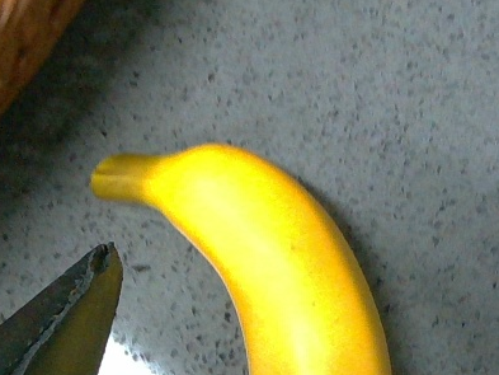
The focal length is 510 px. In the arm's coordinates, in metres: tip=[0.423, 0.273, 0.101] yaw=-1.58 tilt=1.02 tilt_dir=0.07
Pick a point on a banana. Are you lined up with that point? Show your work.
Banana: pixel (320, 370)
Spot straight below the gripper: (314, 287)
Offset right in the image ≈ 0.000 m
Offset up in the image ≈ -0.019 m
Image right, in the arm's axes = (cos(yaw), sin(yaw)) = (cos(-1.58), sin(-1.58)) = (-0.009, -1.000)
Image up, in the arm's axes = (-sin(yaw), cos(yaw)) = (1.000, -0.009)
Move = offset right × image right + offset up × image up = 0.000 × (-0.009, -1.000) + (-0.019) × (1.000, -0.009) = (-0.019, 0.000) m
Goal = tip + move = (0.423, 0.273) + (-0.019, 0.000) = (0.404, 0.273) m
Distance to move = √((-0.019)² + 0.000²) = 0.019 m
Lined up (within 0.02 m)? 0.019 < 0.02, so yes
